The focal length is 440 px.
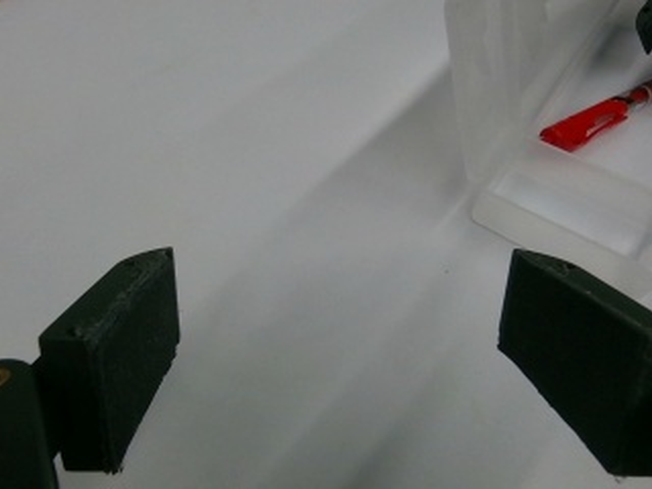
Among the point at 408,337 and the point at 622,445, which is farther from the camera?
the point at 408,337

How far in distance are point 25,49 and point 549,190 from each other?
0.317 meters

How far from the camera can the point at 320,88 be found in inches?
9.89

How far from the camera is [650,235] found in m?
0.197

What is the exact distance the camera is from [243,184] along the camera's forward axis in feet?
0.683

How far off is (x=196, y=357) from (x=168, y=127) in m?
0.131

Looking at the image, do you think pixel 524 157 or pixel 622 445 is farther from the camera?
pixel 524 157

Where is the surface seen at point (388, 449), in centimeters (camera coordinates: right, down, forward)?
(2.0, 6.6, 14.3)

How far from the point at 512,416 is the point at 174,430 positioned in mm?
113

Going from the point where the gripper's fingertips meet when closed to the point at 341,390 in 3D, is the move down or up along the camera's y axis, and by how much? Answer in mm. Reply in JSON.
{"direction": "down", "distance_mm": 43}

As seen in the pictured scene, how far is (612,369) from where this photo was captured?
0.241 feet

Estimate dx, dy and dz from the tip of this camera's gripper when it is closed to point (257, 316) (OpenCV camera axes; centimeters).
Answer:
(-3.0, 2.0, 5.5)

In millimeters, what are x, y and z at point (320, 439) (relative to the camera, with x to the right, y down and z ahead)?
(-2, 64, 144)

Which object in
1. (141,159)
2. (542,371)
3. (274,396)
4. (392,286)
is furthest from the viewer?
(141,159)

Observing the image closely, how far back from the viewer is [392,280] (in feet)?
0.591

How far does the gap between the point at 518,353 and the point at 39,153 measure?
0.766ft

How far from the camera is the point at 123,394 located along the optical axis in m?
0.072

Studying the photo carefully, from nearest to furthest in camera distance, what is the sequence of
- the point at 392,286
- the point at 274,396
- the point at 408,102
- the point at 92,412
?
the point at 92,412, the point at 274,396, the point at 392,286, the point at 408,102

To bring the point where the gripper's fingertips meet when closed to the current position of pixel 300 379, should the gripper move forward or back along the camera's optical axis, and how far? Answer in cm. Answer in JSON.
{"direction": "forward", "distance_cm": 4.1}

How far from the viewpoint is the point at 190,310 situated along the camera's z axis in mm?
169

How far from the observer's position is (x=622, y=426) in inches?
2.83

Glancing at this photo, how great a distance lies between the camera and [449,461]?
5.58 inches

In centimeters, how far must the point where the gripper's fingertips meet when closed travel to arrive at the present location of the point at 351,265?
7.0

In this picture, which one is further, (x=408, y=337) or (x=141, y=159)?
(x=141, y=159)

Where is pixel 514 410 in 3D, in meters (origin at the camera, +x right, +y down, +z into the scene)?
(0.063, 0.056, 0.152)

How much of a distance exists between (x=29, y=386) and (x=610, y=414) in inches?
3.51

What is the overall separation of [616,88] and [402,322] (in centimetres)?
20.1
